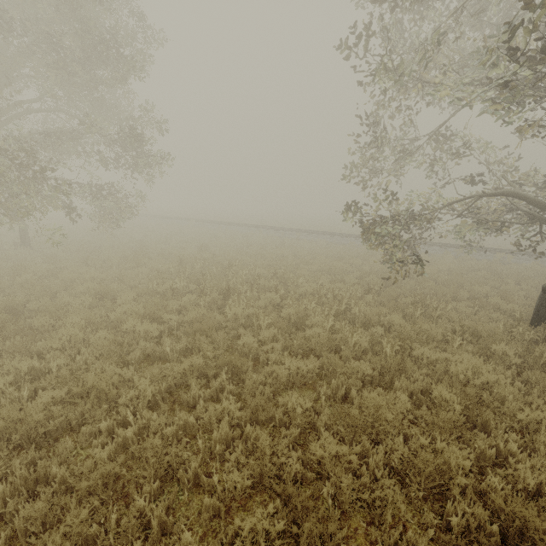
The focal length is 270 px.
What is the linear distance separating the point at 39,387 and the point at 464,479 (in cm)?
654

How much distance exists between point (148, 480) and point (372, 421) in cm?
311

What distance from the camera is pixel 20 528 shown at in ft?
9.32

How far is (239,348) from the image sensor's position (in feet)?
21.0

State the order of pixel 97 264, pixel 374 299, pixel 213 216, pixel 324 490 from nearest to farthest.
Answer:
1. pixel 324 490
2. pixel 374 299
3. pixel 97 264
4. pixel 213 216

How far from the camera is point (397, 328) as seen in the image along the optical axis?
7711 millimetres

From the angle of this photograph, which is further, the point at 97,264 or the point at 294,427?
the point at 97,264

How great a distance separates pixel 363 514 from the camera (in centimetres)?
331

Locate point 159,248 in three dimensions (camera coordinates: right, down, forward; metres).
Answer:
(-7.06, -1.52, 17.05)

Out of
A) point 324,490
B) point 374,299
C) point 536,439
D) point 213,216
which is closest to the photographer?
point 324,490

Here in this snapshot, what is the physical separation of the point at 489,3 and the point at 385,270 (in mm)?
10783

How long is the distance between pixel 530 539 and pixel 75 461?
5412mm

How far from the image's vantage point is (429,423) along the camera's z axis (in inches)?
174

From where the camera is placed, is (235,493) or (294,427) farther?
(294,427)

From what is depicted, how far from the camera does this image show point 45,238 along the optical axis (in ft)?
54.5

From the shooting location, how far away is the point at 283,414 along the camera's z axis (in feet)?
15.3

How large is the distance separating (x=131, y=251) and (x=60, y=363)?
11376 mm

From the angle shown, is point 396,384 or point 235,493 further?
point 396,384

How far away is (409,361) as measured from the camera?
5.96 metres

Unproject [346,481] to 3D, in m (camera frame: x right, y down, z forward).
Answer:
(0.93, 2.63, 3.44)

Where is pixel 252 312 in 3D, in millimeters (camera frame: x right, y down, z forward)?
(-579, 1146, 7887)

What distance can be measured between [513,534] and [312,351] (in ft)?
14.2

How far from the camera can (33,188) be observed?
9.71 metres
